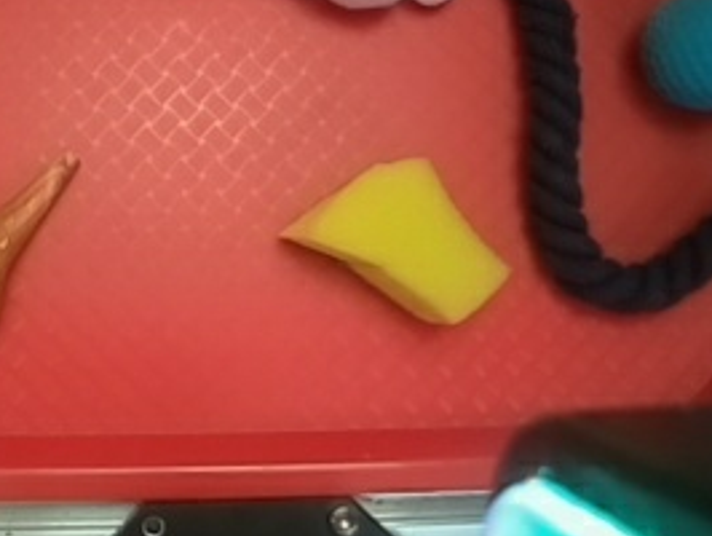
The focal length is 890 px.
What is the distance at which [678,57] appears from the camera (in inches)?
12.08

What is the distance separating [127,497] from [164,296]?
0.064 metres

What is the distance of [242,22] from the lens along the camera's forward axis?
29.5 centimetres

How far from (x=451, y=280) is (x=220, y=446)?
88 mm

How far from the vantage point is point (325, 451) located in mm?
282

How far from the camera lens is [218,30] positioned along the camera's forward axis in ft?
0.963

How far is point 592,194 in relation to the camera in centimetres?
31.8

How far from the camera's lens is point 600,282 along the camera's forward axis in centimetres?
30.8

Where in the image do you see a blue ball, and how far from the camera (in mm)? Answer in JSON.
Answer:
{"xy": [702, 44], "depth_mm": 304}

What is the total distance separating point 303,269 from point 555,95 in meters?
0.102

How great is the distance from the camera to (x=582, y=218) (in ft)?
1.005

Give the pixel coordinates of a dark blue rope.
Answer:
(555,119)

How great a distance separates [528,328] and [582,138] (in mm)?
68

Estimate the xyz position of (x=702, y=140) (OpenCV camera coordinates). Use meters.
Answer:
(0.120, -0.044, 0.328)

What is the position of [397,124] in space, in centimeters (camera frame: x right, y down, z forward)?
(1.5, -4.8, 30.4)

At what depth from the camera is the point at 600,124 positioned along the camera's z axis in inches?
12.61
